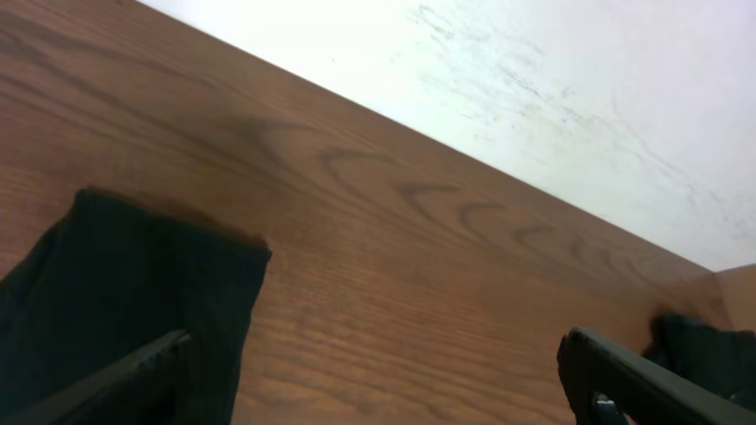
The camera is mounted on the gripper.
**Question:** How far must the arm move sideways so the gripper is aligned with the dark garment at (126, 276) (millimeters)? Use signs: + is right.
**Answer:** -181

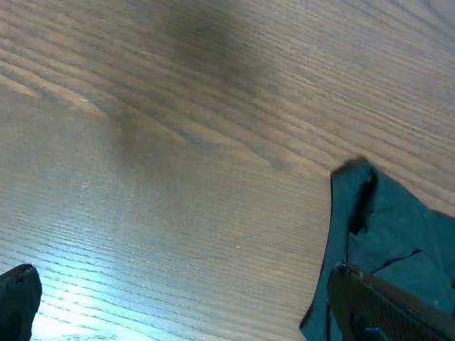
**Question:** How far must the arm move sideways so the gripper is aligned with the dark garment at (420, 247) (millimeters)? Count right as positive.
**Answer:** 252

